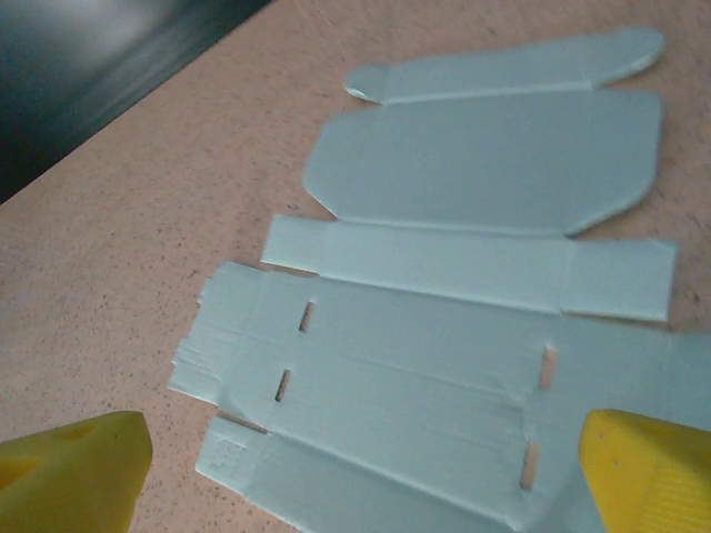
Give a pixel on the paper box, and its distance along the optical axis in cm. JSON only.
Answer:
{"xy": [422, 344], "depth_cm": 24.1}

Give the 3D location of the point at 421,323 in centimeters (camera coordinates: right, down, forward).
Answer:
(3.6, 3.0, 24.6)

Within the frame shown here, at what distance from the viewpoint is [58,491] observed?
68mm

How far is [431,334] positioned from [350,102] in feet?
0.670

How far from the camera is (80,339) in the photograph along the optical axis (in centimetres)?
38.5

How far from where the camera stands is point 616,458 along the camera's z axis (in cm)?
8.2

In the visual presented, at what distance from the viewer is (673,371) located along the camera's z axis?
18.6 centimetres

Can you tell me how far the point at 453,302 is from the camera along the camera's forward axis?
243 millimetres

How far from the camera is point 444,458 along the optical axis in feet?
0.700

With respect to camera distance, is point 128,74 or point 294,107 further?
point 128,74

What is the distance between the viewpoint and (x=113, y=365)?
35.1cm

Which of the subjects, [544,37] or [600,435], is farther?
[544,37]

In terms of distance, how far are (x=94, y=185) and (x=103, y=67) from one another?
0.131m

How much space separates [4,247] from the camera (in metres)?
0.525

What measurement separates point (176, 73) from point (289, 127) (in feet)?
0.743

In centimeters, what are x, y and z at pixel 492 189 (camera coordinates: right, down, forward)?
(8.1, -4.9, 25.8)

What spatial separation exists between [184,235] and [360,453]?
24.3cm

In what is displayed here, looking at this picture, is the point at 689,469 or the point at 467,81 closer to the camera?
the point at 689,469
